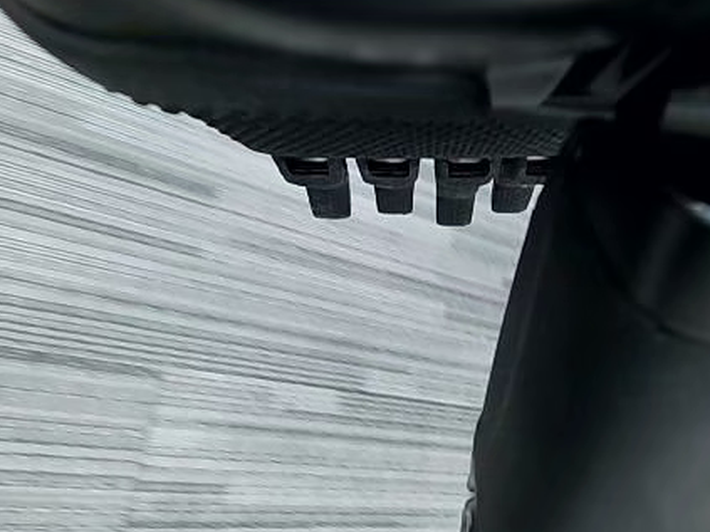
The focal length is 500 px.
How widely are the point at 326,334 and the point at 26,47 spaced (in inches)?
16.00

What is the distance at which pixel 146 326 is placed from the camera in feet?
1.775

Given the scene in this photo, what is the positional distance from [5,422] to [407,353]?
0.414 meters

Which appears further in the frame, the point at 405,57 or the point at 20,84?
the point at 20,84

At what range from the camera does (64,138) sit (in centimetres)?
54.3

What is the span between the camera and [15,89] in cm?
53.4

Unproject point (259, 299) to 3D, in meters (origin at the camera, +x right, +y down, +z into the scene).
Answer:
(-0.106, 0.039, 0.589)

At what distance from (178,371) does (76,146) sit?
0.242 m

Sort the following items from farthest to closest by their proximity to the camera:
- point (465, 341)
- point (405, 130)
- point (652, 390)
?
point (465, 341) > point (405, 130) > point (652, 390)

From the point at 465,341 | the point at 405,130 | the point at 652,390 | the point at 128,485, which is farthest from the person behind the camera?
the point at 465,341

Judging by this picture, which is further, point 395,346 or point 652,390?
point 395,346

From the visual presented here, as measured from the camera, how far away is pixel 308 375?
599mm

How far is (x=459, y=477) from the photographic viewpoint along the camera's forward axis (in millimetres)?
663

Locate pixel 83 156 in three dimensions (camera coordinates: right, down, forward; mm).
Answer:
(-263, -105, 546)

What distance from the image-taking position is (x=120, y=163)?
558 millimetres

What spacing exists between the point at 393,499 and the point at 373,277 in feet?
0.934

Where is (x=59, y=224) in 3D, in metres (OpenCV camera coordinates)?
(-0.278, -0.038, 0.528)

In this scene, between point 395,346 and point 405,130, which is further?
point 395,346

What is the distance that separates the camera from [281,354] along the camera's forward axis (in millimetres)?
590

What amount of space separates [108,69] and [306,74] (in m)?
0.021

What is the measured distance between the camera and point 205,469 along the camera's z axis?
54.2 cm

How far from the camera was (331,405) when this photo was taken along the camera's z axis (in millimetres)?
604

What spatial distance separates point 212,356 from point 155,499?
149 mm
